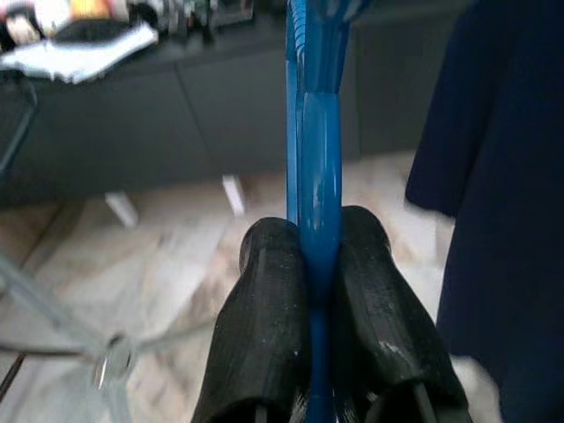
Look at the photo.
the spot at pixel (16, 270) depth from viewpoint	44.7 cm
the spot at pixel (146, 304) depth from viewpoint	101.9 cm
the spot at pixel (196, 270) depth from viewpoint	107.8 cm
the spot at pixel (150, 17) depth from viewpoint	92.1 cm
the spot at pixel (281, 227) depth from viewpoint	8.2 cm
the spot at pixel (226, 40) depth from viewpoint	80.3 cm
